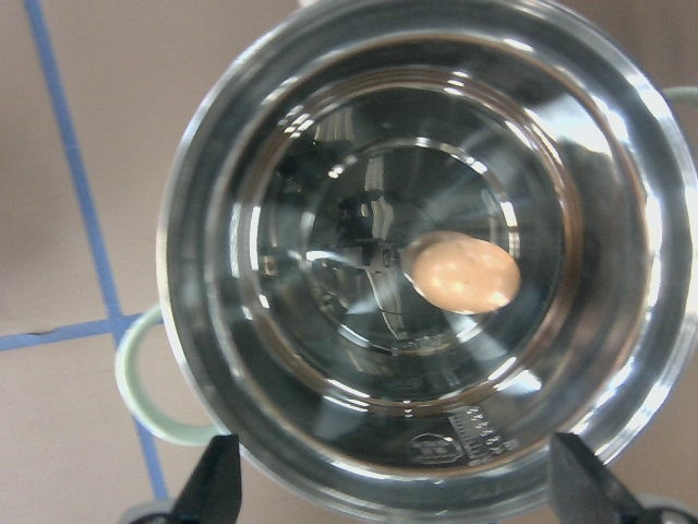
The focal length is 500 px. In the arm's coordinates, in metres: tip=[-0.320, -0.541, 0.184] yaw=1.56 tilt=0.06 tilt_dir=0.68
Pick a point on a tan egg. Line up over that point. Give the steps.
Tan egg: at (464, 273)
Spot straight below the gripper: (363, 320)
Error right in the picture ≈ 0.052 m
Error up in the picture ≈ 0.036 m
Picture right, in the arm's axes = (cos(yaw), sin(yaw)) = (cos(1.56), sin(1.56)) = (0.011, 1.000)
Picture up, in the arm's axes = (-sin(yaw), cos(yaw)) = (-1.000, 0.011)
Move = error right * picture right + error up * picture up = 0.052 * (0.011, 1.000) + 0.036 * (-1.000, 0.011) = (-0.035, 0.052) m
Target = tip + move = (-0.320, -0.541) + (-0.035, 0.052) = (-0.355, -0.489) m
Distance to move = sqrt((-0.035)^2 + 0.052^2) = 0.063 m
Lined up to begin with (within 0.02 m)? 0.063 >= 0.02, so no
